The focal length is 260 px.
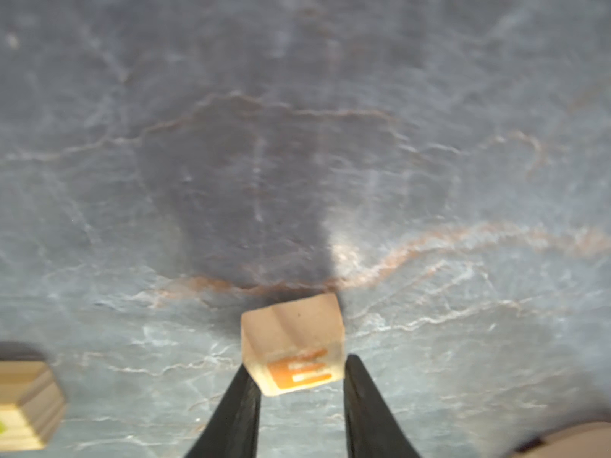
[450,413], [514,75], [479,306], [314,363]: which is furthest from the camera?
[450,413]

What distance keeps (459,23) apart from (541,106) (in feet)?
0.107

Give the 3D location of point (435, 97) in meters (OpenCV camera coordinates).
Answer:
(0.031, -0.030, 0.063)

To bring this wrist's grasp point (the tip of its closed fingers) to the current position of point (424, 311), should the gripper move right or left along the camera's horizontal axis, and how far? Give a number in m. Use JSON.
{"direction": "right", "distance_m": 0.051}

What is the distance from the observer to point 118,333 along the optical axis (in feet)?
0.281

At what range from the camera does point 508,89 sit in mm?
65

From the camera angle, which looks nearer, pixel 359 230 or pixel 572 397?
pixel 359 230

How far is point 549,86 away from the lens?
66mm

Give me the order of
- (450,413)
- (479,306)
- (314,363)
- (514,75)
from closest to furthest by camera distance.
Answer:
(514,75), (314,363), (479,306), (450,413)

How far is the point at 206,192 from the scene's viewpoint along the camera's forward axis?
6.6 centimetres

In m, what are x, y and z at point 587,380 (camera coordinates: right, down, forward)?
(0.166, 0.084, 0.160)

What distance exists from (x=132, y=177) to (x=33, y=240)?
3.4 centimetres

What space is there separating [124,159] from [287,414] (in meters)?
0.130

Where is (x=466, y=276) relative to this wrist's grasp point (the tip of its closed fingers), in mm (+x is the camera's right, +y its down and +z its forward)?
(63, -33, 2)

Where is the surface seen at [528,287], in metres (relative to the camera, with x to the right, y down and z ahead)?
(0.088, 0.022, 0.107)

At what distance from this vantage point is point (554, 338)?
130 millimetres

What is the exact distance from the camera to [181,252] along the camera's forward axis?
0.074 meters

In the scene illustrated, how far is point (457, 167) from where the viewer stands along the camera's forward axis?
74 mm

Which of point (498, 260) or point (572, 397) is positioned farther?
point (572, 397)

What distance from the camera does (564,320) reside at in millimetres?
123

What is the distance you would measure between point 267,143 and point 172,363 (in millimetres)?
88

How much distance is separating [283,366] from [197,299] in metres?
0.034

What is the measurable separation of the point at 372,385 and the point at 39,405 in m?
0.114

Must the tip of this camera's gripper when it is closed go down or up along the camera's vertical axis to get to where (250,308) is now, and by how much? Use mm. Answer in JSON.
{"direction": "up", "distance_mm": 23}

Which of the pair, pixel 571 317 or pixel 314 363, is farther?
pixel 571 317

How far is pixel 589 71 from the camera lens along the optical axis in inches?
2.60

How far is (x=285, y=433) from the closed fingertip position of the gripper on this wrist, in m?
0.071
